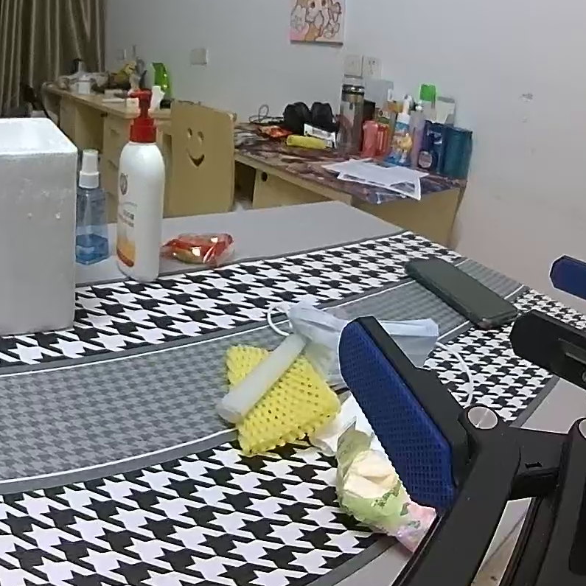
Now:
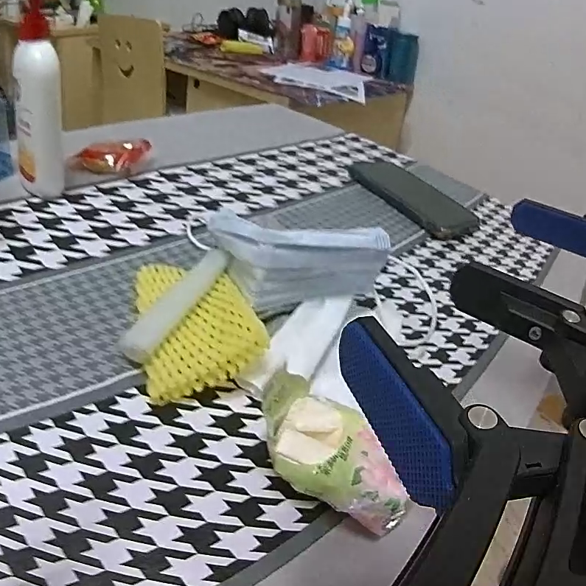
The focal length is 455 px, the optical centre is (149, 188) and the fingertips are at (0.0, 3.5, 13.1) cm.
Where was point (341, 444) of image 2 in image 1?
[393, 485]
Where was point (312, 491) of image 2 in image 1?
[369, 519]
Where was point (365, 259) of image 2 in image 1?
[417, 346]
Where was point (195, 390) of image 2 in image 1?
[278, 445]
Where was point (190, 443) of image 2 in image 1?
[273, 486]
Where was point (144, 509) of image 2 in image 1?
[237, 534]
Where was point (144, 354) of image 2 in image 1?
[238, 416]
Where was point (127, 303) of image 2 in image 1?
[219, 376]
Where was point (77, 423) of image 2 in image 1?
[183, 468]
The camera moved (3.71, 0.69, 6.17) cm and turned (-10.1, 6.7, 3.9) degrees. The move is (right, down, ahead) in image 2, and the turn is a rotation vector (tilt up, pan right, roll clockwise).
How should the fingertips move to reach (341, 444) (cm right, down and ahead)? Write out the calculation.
In image 1: (393, 485)
Lens distortion: too large to triangulate
Estimated depth: about 16.5 cm
Right of the camera: about 8.5 cm
Down from the camera: about 11.3 cm
Offset = (right, down, depth) - fingertips = (8.5, 11.3, 16.5) - (0.0, 3.5, 13.1) = (8.5, 7.8, 3.4) cm
Between the fingers? no
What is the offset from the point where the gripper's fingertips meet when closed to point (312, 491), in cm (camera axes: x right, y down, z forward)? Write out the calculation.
In image 1: (369, 519)
Lens distortion: too large to triangulate
Estimated depth: about 15.2 cm
Right of the camera: about 6.9 cm
Down from the camera: about 12.8 cm
Offset = (right, down, depth) - fingertips = (6.9, 12.8, 15.2) - (0.0, 3.5, 13.1) = (6.9, 9.3, 2.1) cm
Between the fingers? no
